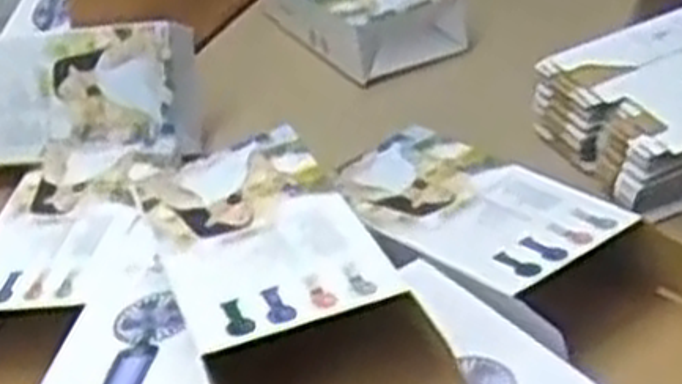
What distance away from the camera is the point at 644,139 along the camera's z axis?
70.9 centimetres

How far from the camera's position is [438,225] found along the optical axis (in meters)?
0.660

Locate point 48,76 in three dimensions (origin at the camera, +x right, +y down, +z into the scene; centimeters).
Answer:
(-21.5, -8.5, 88.4)

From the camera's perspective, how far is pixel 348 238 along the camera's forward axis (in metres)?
0.566

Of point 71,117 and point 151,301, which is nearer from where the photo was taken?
point 151,301

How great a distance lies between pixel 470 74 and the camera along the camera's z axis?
0.984 metres

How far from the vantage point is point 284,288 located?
54.5 centimetres

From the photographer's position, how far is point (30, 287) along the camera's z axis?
0.693 meters

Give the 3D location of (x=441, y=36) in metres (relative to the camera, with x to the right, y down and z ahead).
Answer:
(0.082, -0.126, 0.979)

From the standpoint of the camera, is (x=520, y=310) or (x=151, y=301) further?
(x=151, y=301)

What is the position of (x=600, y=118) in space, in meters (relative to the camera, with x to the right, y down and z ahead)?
(0.164, -0.046, 0.760)

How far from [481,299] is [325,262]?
0.311 feet

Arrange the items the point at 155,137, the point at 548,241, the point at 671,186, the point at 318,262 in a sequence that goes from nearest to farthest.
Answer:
1. the point at 318,262
2. the point at 548,241
3. the point at 671,186
4. the point at 155,137

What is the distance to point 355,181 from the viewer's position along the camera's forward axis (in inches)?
28.58

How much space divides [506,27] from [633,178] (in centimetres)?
44.0

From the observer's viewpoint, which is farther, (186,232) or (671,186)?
(671,186)

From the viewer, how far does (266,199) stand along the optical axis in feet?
2.014

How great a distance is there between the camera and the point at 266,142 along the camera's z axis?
667 millimetres

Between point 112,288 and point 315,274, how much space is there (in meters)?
0.173

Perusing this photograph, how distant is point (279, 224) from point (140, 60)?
318 mm

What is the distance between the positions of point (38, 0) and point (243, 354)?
0.657m

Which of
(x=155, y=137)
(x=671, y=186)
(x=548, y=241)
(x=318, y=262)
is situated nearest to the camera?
(x=318, y=262)

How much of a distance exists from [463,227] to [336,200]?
8.6cm
